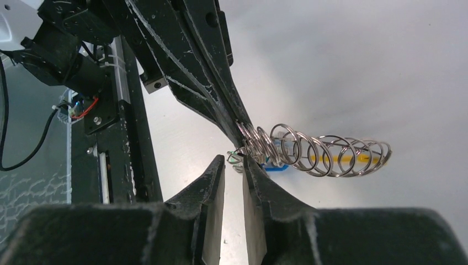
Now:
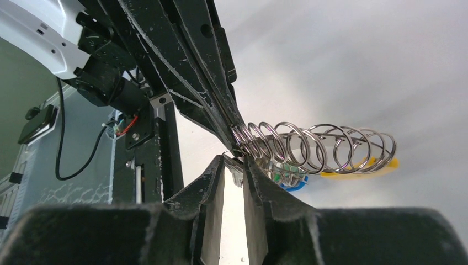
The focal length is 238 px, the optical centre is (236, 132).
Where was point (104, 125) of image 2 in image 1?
[54, 108]
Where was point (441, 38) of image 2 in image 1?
[405, 33]
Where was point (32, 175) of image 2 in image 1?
out of view
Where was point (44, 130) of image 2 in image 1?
out of view
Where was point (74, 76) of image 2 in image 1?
[21, 48]
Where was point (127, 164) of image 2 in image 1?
[89, 151]
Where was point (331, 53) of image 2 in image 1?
[308, 40]
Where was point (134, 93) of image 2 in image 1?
[94, 71]
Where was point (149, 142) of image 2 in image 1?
[113, 127]
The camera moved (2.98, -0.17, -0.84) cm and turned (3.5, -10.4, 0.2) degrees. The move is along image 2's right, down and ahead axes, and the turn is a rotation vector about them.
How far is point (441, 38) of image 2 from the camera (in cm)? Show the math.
In image 1: (405, 33)
Lens distortion: small
Without the rotation = (405, 33) rotated by (-3.5, 10.4, -0.2) degrees = (474, 34)
Parallax in x = 474 - 441 = 33 px
Pixels from centre = 474 - 236 = 238 px
Depth = (focal length · move right - pixels from centre · move ahead) / parallax = (238 · 2.98 - 238 · (-0.84)) / 33 = (709.24 - (-199.92)) / 33 = 909.16 / 33 = 27.6 cm
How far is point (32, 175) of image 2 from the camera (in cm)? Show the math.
In image 1: out of view, so can't triangulate
Depth ≈ 63.1 cm
